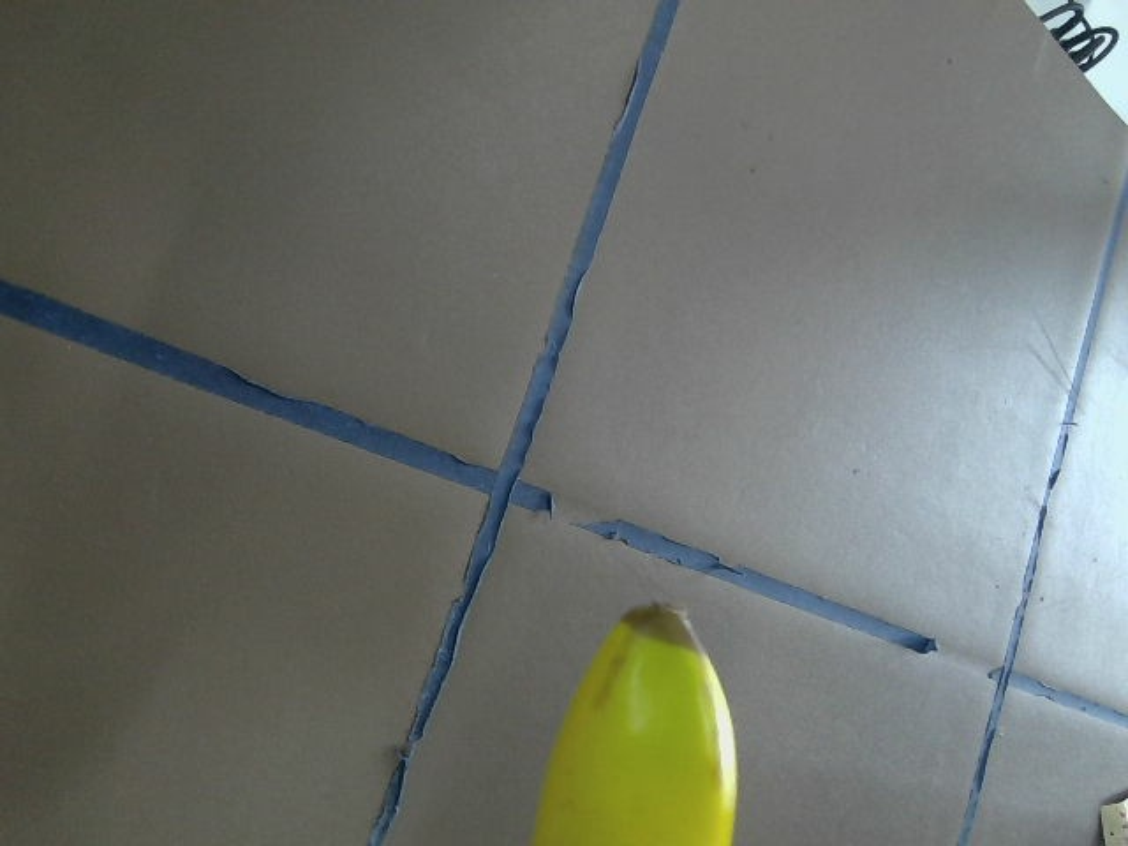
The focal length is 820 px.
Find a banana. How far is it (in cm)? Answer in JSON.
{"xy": [640, 774], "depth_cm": 15.4}
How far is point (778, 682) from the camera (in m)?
0.42
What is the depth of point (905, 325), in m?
0.47
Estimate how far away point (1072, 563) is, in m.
0.57
